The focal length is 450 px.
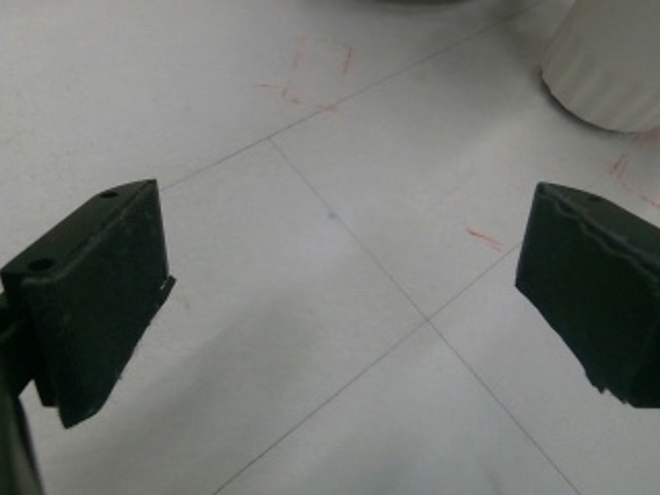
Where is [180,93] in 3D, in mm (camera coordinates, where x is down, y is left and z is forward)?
(-63, 62, 182)

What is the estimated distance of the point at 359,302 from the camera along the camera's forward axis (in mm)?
151

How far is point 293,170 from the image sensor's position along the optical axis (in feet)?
0.566

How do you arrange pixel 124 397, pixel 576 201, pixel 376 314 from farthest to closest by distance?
pixel 376 314 → pixel 124 397 → pixel 576 201

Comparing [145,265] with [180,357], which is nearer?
[145,265]

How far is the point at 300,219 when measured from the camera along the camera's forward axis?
0.533 ft

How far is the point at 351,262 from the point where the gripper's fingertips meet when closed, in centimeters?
5.1

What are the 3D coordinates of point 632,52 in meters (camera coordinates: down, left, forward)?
(-0.073, -0.113, 0.171)

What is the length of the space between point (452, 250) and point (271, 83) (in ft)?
0.340

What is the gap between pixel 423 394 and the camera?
5.50 inches

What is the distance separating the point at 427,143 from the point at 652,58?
0.085 metres

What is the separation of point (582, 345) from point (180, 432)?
0.103 meters

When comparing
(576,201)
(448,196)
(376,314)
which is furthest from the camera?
(448,196)

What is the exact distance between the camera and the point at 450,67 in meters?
0.213

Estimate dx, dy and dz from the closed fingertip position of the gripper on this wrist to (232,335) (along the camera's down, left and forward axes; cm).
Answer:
(3.2, 3.1, 3.1)

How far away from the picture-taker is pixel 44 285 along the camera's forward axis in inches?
2.44

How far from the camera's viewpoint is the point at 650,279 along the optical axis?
0.218ft

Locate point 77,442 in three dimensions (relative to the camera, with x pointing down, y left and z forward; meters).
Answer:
(0.053, 0.069, 0.118)

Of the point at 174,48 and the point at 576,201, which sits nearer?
the point at 576,201

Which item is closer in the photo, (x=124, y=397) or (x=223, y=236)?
(x=124, y=397)

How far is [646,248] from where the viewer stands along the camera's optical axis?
0.227 ft

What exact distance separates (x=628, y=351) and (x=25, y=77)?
21.5 cm

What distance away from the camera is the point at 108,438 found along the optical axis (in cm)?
12.0

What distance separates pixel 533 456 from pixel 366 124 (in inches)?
5.29

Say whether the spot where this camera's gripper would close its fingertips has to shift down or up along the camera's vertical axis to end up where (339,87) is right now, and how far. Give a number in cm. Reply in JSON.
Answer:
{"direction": "up", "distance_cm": 6.6}

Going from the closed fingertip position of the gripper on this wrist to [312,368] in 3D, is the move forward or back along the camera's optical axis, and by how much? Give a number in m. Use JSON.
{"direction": "forward", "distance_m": 0.031}
